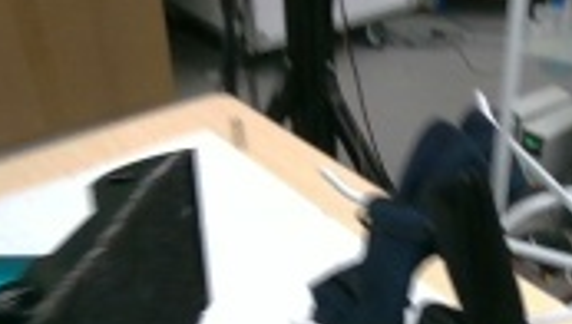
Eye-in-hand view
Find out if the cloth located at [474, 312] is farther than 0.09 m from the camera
yes
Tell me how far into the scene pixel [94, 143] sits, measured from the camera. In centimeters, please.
about 74.8 cm
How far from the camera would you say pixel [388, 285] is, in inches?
about 8.8 in
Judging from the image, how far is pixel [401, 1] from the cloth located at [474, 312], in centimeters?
about 270.1 cm
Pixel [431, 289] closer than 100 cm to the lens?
yes
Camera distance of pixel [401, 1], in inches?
about 108.4 in
